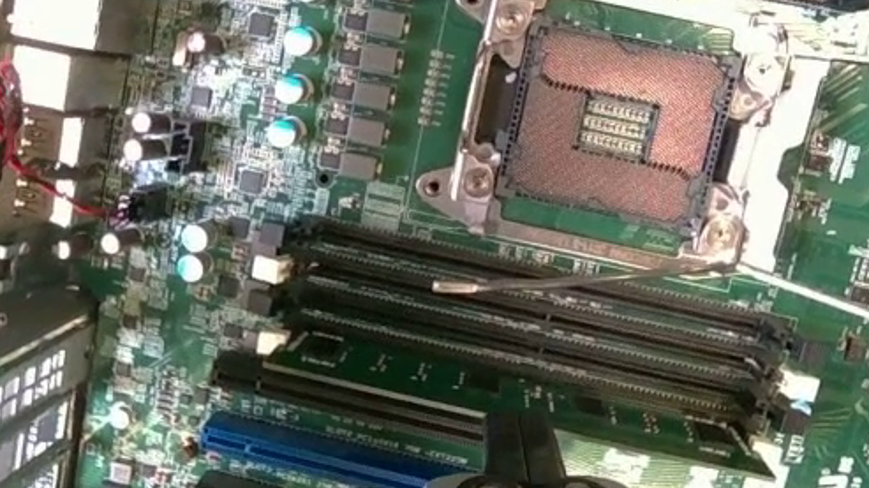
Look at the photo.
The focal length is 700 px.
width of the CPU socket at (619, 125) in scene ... 59 mm
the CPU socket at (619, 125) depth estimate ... 198 mm
